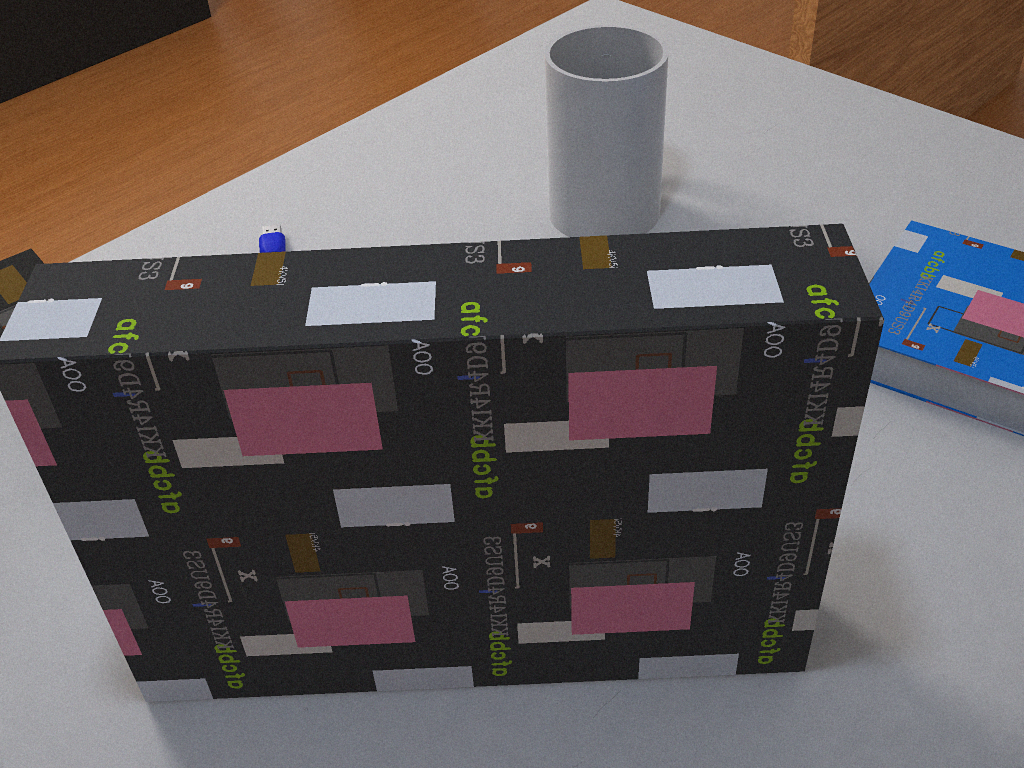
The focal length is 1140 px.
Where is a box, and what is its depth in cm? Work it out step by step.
Position in the image: (451, 455)
Opposite edges: (45, 486), (855, 445)
Span in the image = sqrt((855 - 45)^2 + (486 - 445)^2) = 811 px
True span: about 28.2 cm
Distance from the camera = focal length * true span / span in the image = 1140 * 28.2 / 811 = 39.6 cm
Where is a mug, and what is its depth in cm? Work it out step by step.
Position in the image: (605, 129)
Opposite edges: (547, 131), (663, 131)
Span in the image = 663 - 547 = 116 px
True span: about 7.0 cm
Distance from the camera = focal length * true span / span in the image = 1140 * 7.0 / 116 = 68.8 cm
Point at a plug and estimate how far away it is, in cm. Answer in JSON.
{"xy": [272, 239], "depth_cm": 72.9}
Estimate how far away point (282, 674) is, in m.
0.478
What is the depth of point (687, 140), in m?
0.816
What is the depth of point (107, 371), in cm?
36.3
